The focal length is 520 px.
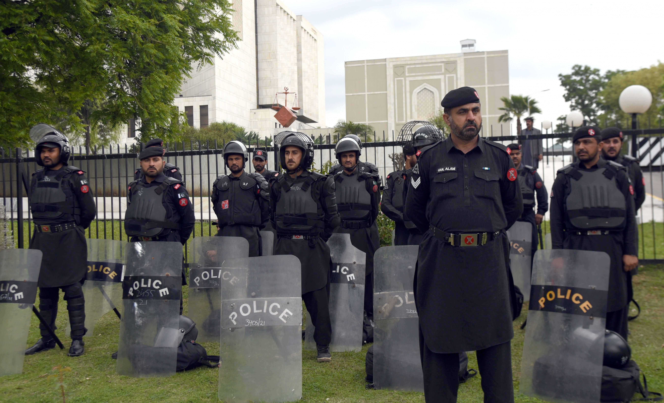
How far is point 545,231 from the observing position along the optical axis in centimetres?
760

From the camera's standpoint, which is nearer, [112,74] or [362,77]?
[112,74]

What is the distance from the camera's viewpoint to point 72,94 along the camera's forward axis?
9.77 m

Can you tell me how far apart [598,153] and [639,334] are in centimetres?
242

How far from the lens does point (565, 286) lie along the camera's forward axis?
13.1ft

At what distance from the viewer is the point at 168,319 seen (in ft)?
15.8

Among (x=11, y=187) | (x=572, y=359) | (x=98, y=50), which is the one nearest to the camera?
(x=572, y=359)

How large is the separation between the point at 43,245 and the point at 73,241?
0.29 metres

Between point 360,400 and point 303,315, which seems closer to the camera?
point 360,400

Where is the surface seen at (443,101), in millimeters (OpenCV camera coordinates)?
(653, -585, 3045)

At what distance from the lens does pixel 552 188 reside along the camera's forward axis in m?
4.97

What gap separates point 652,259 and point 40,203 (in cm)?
885

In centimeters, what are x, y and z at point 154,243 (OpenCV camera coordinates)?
(-169, 40, 494)

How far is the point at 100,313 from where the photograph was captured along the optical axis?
243 inches

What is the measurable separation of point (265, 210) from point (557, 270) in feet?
11.6

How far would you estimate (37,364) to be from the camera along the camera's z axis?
5.15 metres

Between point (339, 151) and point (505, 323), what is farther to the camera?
point (339, 151)

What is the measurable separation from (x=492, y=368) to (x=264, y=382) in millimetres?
1811

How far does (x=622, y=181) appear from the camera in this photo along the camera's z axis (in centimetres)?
463

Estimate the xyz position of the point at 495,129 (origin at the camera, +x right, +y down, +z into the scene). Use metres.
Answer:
(19.20, -8.43, 61.38)

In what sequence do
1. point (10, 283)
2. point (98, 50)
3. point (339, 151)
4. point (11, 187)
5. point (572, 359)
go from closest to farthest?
point (572, 359)
point (10, 283)
point (339, 151)
point (11, 187)
point (98, 50)

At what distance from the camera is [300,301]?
4.12 meters

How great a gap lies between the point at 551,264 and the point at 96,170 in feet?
24.8
